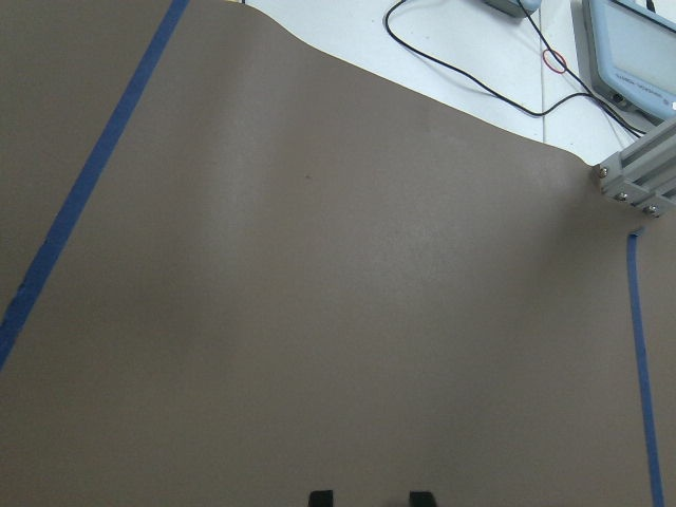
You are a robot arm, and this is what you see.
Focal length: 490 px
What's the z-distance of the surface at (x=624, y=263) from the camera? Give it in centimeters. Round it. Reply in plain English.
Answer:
The surface at (x=624, y=263) is at a depth of 40 cm.
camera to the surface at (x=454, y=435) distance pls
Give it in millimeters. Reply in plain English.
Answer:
The camera is separated from the surface at (x=454, y=435) by 290 mm.
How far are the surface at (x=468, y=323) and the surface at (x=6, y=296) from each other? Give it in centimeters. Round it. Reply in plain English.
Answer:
From the surface at (x=468, y=323) to the surface at (x=6, y=296) it is 26 cm.
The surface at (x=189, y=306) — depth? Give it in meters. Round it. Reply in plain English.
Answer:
Looking through the camera, the surface at (x=189, y=306) is about 0.27 m away.
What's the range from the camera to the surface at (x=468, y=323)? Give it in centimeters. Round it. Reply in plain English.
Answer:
The z-distance from the camera to the surface at (x=468, y=323) is 33 cm.
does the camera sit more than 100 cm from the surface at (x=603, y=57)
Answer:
No.
